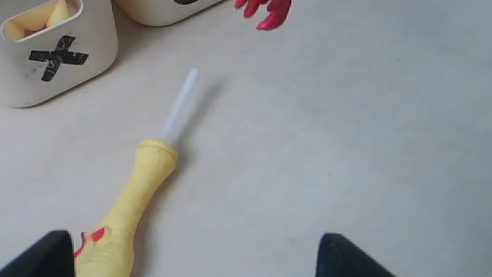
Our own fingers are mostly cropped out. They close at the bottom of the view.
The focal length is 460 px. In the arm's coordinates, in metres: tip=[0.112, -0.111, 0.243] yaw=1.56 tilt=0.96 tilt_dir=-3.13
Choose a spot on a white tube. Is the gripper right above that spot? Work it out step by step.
White tube: at (180, 108)
Spot straight below the gripper: below the picture
Offset right in the picture ≈ -0.024 m
Offset up in the picture ≈ 0.269 m
Picture right, in the arm's axes = (cos(yaw), sin(yaw)) = (cos(1.56), sin(1.56)) = (0.011, 1.000)
Picture up, in the arm's axes = (-sin(yaw), cos(yaw)) = (-1.000, 0.011)
Move = offset right × picture right + offset up × picture up = -0.024 × (0.011, 1.000) + 0.269 × (-1.000, 0.011) = (-0.269, -0.021) m
New position = tip + move = (0.112, -0.111) + (-0.269, -0.021) = (-0.157, -0.132) m
Distance to move = √((-0.269)² + (-0.021)²) = 0.270 m
Lined up (within 0.02 m)? 0.270 ≥ 0.02, so no
